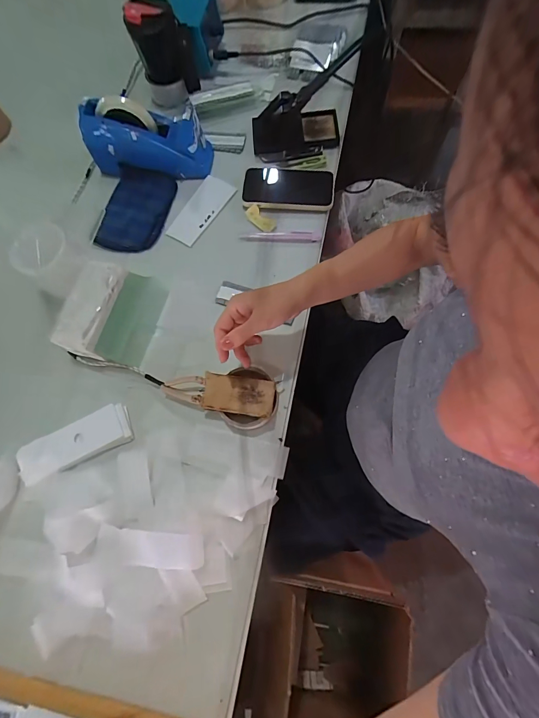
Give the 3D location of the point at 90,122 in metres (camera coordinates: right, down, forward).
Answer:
(-0.303, -0.399, 0.580)

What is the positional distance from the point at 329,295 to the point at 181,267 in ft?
0.90

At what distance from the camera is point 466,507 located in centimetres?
25.6

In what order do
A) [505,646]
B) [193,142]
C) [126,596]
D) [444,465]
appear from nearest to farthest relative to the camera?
[505,646] → [444,465] → [126,596] → [193,142]

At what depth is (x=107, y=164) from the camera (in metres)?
0.64

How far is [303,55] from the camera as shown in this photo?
0.75m

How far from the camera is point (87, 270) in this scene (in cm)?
53.2

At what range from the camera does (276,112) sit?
0.62m

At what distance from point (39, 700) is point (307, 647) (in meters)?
0.62

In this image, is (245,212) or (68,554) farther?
(245,212)

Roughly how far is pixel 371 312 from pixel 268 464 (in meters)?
0.69

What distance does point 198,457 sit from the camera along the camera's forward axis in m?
0.49

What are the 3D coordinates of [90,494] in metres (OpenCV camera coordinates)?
(-0.252, 0.191, 0.484)

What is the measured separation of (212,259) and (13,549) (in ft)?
1.71

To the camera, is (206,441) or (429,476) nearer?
(429,476)

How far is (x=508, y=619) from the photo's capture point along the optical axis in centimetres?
19.7

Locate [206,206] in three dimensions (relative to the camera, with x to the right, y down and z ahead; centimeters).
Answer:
(-11.3, -27.5, 62.2)

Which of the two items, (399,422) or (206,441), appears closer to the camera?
(399,422)

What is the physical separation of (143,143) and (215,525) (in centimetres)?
62.3

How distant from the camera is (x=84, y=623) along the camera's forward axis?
1.406ft

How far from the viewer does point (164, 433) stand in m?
0.50

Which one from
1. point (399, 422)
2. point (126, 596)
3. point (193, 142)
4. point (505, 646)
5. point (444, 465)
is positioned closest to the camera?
point (505, 646)

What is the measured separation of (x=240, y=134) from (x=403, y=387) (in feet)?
2.00
